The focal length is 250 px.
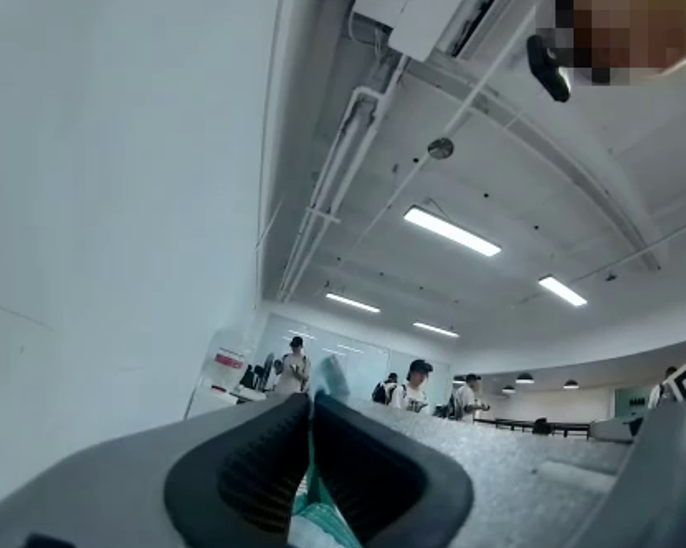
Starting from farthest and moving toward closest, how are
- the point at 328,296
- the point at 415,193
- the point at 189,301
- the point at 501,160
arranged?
the point at 328,296 > the point at 415,193 > the point at 501,160 > the point at 189,301

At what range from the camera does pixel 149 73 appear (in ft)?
0.906

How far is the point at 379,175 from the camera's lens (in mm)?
3139

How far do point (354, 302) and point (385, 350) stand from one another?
1.311 meters

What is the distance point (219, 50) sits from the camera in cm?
43.4

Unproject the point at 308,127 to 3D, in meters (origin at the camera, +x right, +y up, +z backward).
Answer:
(-0.318, 1.461, -2.247)

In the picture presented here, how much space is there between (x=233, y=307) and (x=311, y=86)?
2.061 meters

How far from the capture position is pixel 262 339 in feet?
16.182

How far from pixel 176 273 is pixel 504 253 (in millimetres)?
4607

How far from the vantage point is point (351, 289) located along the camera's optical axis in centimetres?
563.6

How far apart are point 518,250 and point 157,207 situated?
183.84 inches

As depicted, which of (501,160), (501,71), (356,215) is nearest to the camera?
(501,71)

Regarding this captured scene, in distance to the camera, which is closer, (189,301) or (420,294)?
(189,301)

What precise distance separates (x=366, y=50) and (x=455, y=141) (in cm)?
131.7

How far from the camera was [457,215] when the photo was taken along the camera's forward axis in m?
3.481

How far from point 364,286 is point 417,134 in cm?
372.9

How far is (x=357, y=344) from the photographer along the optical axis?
17.654ft

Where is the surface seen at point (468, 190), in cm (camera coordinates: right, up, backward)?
(164.0, 106.6, -301.8)

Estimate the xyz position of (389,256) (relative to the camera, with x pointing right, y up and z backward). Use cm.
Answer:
(90.8, 33.9, -487.2)

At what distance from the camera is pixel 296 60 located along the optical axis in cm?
122.9

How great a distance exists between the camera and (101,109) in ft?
0.723

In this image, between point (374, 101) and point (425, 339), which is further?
point (425, 339)

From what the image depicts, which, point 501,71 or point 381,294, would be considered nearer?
point 501,71
